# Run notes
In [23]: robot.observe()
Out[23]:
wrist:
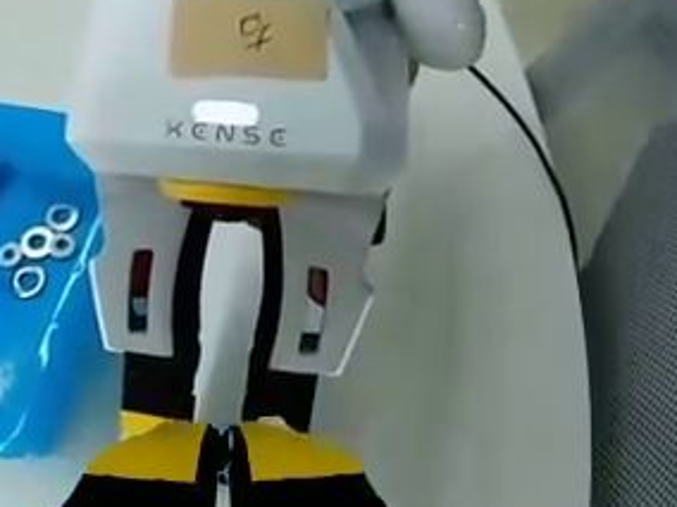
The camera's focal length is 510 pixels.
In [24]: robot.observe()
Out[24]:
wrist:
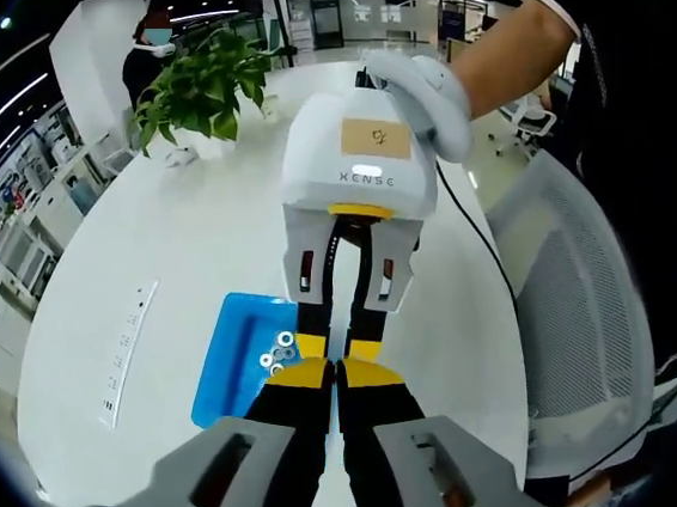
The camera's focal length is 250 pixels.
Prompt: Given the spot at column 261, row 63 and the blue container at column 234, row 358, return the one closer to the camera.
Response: the blue container at column 234, row 358

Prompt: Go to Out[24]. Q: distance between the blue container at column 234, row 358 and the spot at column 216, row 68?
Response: roughly 538 mm

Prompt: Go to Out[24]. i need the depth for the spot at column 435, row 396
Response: roughly 239 mm

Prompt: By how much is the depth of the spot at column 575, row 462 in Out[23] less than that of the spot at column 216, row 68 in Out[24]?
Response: 143 mm

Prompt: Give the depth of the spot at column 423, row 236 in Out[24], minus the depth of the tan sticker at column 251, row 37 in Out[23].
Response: 306 mm

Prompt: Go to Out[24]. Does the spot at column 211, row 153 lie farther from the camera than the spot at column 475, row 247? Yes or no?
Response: yes

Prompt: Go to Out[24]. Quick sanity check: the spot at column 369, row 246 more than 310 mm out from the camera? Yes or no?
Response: no

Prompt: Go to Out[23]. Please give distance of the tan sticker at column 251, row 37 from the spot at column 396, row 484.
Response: roughly 205 mm

